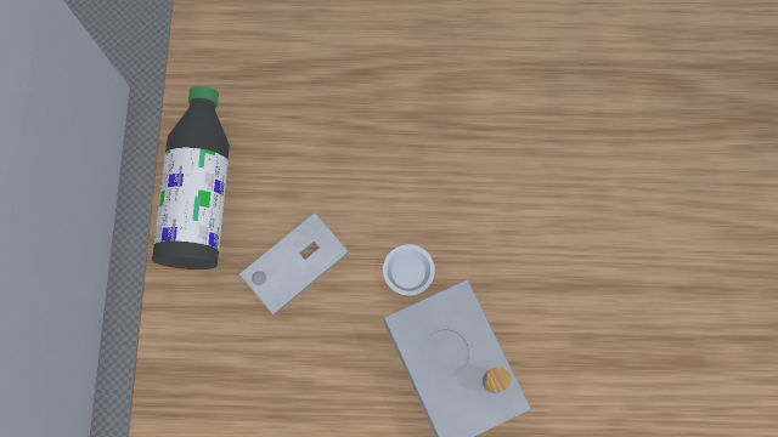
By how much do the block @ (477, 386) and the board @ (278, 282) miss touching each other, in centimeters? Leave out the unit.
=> 7.9
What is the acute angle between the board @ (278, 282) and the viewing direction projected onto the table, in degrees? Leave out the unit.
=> 49
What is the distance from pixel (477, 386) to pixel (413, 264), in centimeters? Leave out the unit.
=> 14.4
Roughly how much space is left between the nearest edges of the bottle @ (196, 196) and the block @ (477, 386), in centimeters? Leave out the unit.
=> 17.4
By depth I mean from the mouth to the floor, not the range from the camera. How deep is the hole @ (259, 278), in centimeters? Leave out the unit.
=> 0.8
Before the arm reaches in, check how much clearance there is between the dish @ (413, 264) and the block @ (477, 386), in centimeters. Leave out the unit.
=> 1.2
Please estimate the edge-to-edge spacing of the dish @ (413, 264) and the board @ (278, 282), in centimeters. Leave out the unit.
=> 3.8
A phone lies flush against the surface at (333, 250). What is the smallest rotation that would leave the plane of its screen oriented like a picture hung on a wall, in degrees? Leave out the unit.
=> 90
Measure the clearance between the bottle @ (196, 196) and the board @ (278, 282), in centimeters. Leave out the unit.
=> 2.4
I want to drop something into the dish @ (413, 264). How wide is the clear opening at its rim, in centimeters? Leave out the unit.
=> 4.4
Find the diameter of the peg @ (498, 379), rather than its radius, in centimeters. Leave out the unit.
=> 2.2
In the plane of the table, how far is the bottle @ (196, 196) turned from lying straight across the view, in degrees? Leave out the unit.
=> 88
